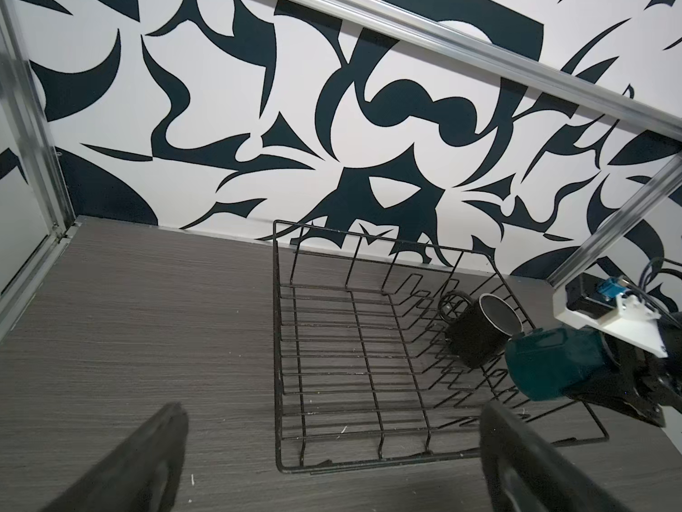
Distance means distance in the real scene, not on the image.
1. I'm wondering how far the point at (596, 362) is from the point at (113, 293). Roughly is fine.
Roughly 62 centimeters in a straight line.
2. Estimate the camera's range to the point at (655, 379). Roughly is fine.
Depth: 30 centimeters.
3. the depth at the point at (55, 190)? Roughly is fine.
I'd say 45 centimeters.
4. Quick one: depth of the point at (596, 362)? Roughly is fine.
Somewhere near 34 centimeters.
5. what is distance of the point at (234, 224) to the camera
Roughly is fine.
Depth: 59 centimeters.
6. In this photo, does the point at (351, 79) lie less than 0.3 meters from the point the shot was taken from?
No.
